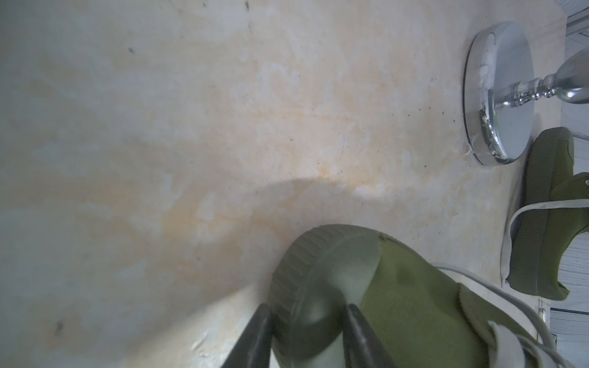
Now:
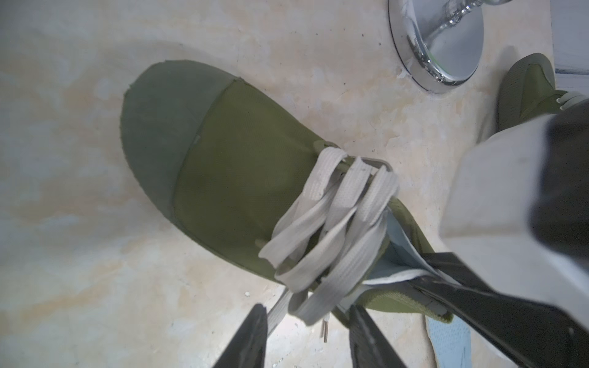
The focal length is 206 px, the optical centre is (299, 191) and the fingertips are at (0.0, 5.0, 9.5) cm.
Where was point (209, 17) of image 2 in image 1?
[321, 104]
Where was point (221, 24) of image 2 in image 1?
[330, 112]
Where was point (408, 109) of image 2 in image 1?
[467, 184]
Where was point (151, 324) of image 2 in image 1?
out of view
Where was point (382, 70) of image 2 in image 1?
[453, 147]
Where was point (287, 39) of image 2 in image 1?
[385, 123]
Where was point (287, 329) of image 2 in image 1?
out of view
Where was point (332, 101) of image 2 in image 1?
[414, 186]
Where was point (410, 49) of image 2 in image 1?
[480, 128]
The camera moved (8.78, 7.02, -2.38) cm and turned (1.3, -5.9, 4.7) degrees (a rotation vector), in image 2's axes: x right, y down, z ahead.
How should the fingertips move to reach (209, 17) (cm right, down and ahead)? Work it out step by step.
Same point in image 1: (321, 104)
Lens distortion: small
Corrected for the turn = (321, 104) rotated by (-1.3, 5.9, -4.7) degrees = (335, 106)
Disparity in x = 335 − 209 = 126 px
Pixels from centre = 335 − 299 = 36 px
Depth = (focal length × move right − pixels from centre × move ahead) / disparity = (206 × 8.78 − 36 × (-2.38)) / 126 = (1808.68 − (-85.68)) / 126 = 1894.36 / 126 = 15.0 cm
Right of the camera ≈ -6.6 cm
Down from the camera ≈ -11.9 cm
From the fingertips = (right, down, depth) − fingertips = (-6.6, -11.9, 15.0) − (0.0, 5.0, 9.5) = (-6.6, -16.9, 5.5) cm
Between the fingers? no
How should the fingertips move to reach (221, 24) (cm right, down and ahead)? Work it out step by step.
Same point in image 1: (330, 112)
Lens distortion: small
Corrected for the turn = (330, 112) rotated by (-1.3, 5.9, -4.7) degrees = (345, 113)
Disparity in x = 345 − 221 = 124 px
Pixels from centre = 345 − 299 = 46 px
Depth = (focal length × move right − pixels from centre × move ahead) / disparity = (206 × 8.78 − 46 × (-2.38)) / 124 = (1808.68 − (-109.48)) / 124 = 1918.16 / 124 = 15.5 cm
Right of the camera ≈ -5.9 cm
Down from the camera ≈ -11.8 cm
From the fingertips = (right, down, depth) − fingertips = (-5.9, -11.8, 15.5) − (0.0, 5.0, 9.5) = (-5.9, -16.8, 6.0) cm
Between the fingers? no
